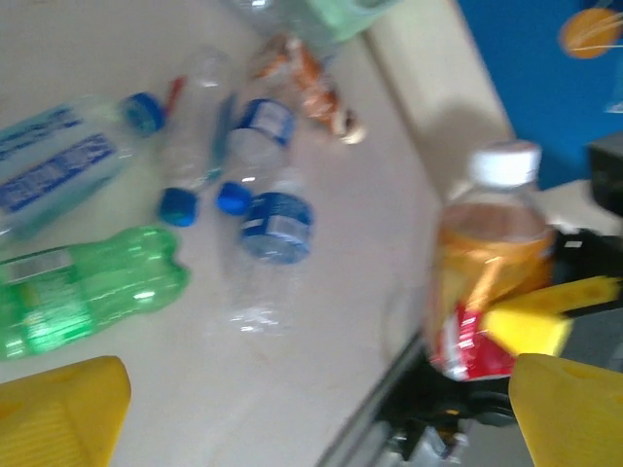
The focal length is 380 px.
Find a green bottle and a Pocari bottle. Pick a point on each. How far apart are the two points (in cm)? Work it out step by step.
Green bottle: pixel (63, 294), depth: about 21.6 cm
Pocari bottle: pixel (59, 155), depth: about 23.6 cm
Offset in the image plane: about 8.5 cm
Depth offset = 23.6 - 21.6 = 2.0 cm
Total distance = sqrt(offset in the image plane^2 + depth offset^2) = sqrt(8.5^2 + 2.0^2) = 8.7 cm
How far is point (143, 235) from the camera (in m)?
0.263
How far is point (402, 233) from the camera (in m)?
0.558
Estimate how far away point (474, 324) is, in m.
0.209
